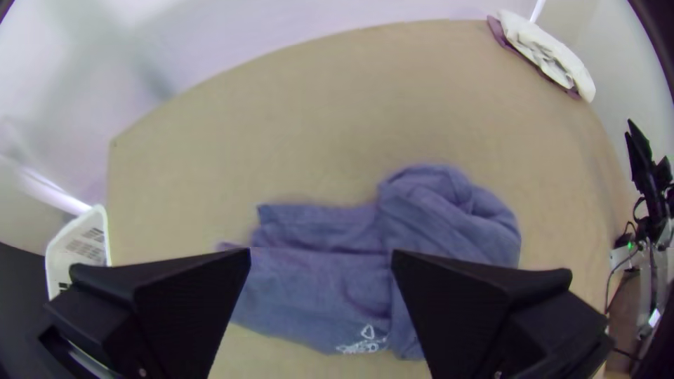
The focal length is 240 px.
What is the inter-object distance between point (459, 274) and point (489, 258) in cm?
18.5

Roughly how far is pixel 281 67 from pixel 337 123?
157 millimetres

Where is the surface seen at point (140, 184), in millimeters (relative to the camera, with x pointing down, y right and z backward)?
(-16, -302, -327)

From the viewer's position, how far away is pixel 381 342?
0.735ft

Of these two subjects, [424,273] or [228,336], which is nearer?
[424,273]

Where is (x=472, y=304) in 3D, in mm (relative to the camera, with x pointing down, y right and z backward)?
(31, 42, -53)

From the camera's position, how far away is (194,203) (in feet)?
1.005

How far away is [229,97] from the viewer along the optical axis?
359mm

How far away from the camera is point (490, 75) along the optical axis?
341 mm

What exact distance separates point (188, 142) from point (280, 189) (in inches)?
7.16

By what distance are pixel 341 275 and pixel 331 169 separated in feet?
0.435

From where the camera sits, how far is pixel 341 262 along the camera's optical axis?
0.790 feet

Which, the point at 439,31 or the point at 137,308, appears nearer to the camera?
the point at 137,308

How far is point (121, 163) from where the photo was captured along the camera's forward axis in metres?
0.347

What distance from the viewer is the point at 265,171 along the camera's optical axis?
31.1 centimetres

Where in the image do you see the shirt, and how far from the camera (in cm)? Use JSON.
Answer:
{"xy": [309, 280], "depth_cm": 23.4}

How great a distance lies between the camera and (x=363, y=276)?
0.233 m
